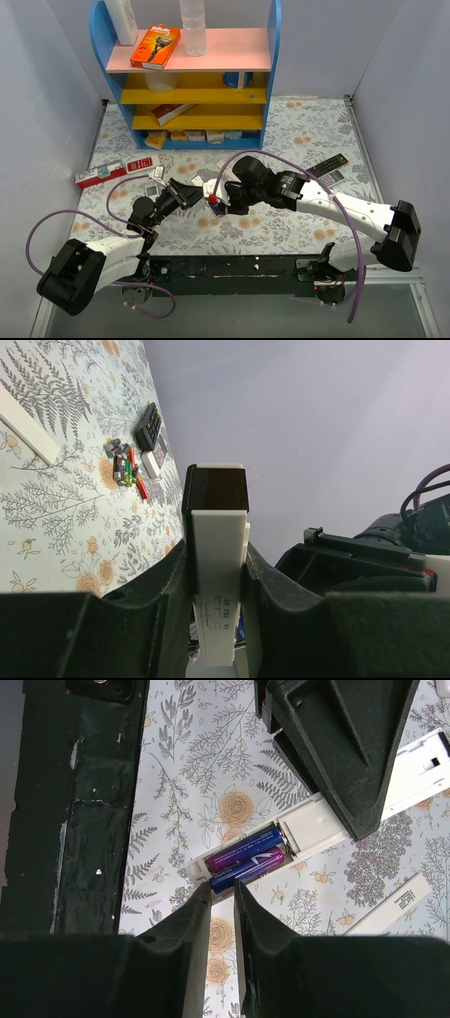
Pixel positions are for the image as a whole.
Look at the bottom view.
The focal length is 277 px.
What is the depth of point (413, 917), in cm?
34.7
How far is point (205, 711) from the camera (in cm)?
31.2
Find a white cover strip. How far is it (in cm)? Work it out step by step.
Location: (397, 905)
Edges: (381, 903), (395, 920)
Size in pixels = √((395 - 381)² + (920 - 903)²) = 22 px
Actual size ≈ 2.8 cm
Depth = focal length × actual size / size in pixels = 277 × 2.8 / 22 = 35.3 cm
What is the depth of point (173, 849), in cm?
31.0
